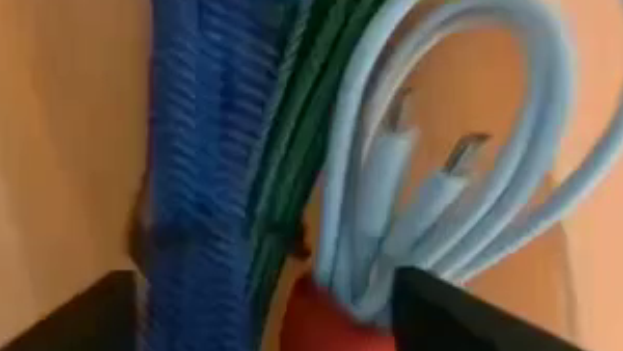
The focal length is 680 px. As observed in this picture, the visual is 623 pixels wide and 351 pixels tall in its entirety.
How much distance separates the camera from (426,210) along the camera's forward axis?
0.110 m

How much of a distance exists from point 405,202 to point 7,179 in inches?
3.02

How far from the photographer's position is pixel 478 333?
0.083 m

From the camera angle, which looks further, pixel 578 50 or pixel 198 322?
pixel 578 50

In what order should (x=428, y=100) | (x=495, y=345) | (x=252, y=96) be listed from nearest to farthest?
(x=495, y=345), (x=252, y=96), (x=428, y=100)

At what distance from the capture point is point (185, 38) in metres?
0.100

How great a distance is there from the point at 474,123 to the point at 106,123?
0.068 metres

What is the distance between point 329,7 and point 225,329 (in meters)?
0.053

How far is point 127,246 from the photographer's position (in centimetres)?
13.2

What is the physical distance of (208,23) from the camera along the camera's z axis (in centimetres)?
10.0

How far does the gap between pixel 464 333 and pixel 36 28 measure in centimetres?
9.1

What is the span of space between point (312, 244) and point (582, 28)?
63 millimetres

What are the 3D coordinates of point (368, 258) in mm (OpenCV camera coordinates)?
(9, 13, 111)

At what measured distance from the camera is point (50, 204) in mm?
129

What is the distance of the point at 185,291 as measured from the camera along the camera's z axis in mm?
105

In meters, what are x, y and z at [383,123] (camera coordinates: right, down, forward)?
(0.011, -0.009, 0.114)

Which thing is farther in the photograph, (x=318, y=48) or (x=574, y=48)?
(x=574, y=48)

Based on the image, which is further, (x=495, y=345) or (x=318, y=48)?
(x=318, y=48)

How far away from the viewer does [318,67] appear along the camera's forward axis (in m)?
0.106

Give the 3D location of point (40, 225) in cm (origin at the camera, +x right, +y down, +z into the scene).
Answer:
(-5.5, 1.0, 13.0)

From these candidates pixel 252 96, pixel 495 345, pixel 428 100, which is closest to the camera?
pixel 495 345

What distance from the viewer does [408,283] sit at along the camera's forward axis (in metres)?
0.101
